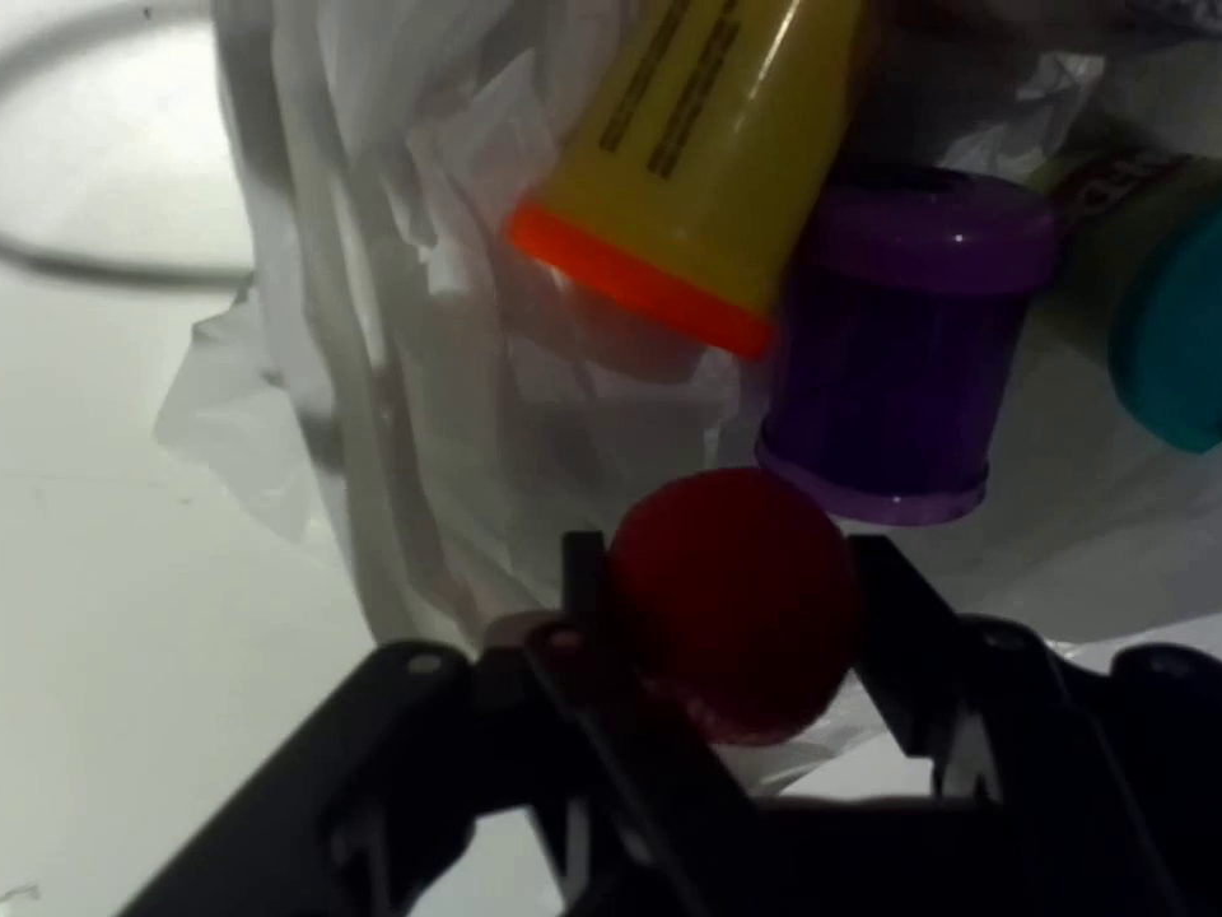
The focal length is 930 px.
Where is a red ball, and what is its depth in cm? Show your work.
Position in the image: (733, 568)
Edges: (704, 474), (772, 743)
Span in the image = sqrt((772 - 704)**2 + (743 - 474)**2) = 277 px
Physical span ~ 4.3 cm
Distance = focal length * physical span / span in the image = 930 * 4.3 / 277 = 14.4 cm
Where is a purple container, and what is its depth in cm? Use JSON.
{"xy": [926, 263], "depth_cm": 15.2}
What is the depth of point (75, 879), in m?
0.261
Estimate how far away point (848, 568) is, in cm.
14.6
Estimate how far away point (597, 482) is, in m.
0.183
